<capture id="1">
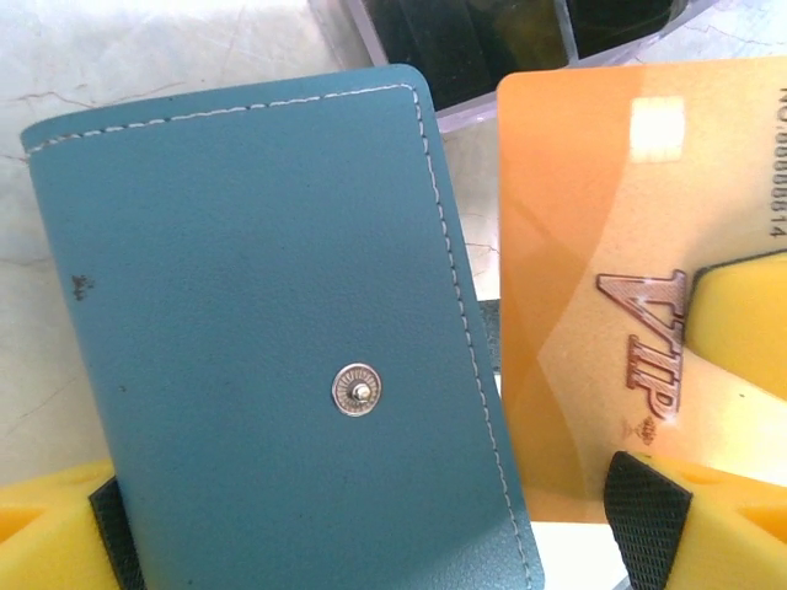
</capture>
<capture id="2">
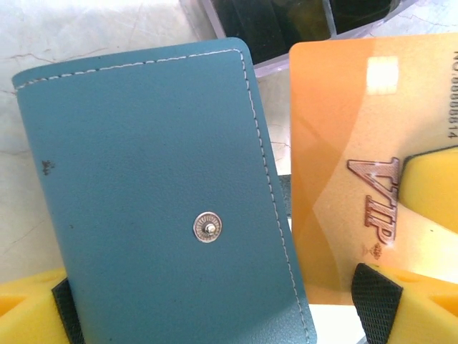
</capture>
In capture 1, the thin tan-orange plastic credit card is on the right.
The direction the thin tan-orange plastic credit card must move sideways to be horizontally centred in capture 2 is left.
